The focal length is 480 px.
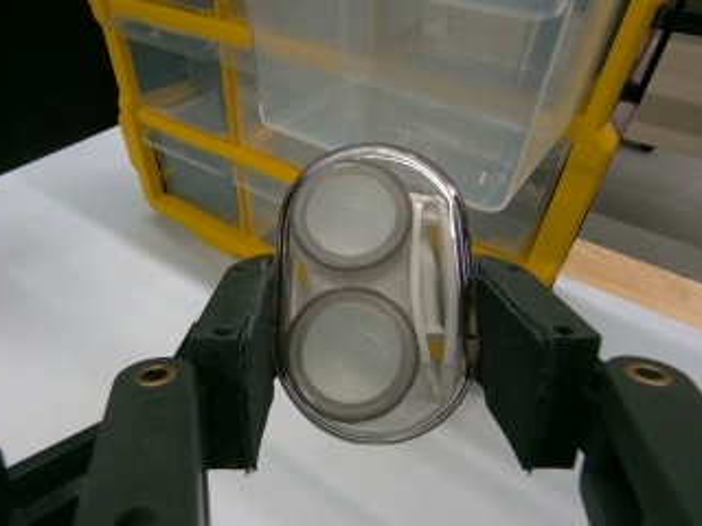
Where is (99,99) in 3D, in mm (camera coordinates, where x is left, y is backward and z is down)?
(791, -1463, -515)

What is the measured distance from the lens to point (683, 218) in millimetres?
1632

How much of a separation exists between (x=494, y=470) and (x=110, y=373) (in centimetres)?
28.4

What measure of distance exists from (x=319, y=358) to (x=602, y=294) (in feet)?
1.406

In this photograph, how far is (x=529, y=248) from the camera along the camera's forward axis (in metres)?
0.280

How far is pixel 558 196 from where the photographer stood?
251 millimetres

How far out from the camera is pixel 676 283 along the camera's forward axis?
49.1 cm

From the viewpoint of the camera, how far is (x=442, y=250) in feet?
0.282

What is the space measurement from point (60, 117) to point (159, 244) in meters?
1.229

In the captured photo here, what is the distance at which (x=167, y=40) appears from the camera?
1.140 ft

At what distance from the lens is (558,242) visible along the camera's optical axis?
26.5 cm

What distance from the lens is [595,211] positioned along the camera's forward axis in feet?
5.397

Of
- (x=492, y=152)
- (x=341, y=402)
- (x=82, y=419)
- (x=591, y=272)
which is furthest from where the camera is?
(x=591, y=272)

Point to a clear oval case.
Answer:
[374,294]

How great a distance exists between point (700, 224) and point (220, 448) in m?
1.940

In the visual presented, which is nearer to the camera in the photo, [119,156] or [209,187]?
[209,187]

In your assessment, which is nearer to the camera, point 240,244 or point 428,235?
point 428,235

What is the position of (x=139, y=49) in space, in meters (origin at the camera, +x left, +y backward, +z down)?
(0.174, -0.383, -0.176)
